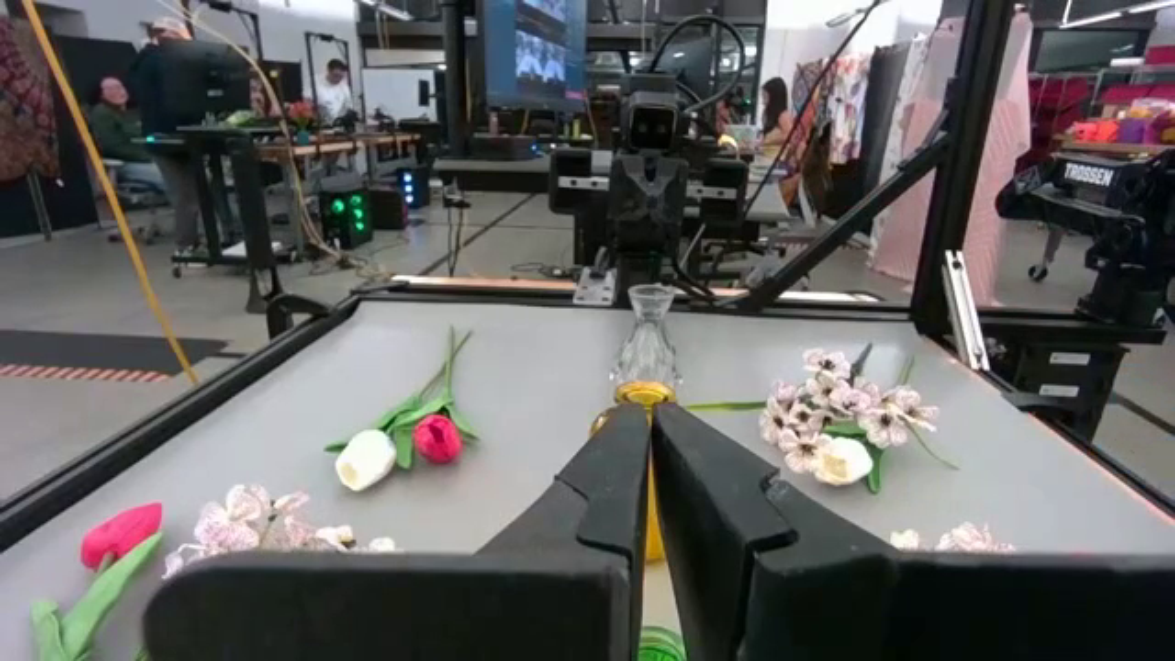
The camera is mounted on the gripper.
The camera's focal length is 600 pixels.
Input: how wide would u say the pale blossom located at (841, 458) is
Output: About 4.1 centimetres, judging by the image.
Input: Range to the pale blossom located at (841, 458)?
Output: The pale blossom located at (841, 458) sits about 40.2 centimetres away.
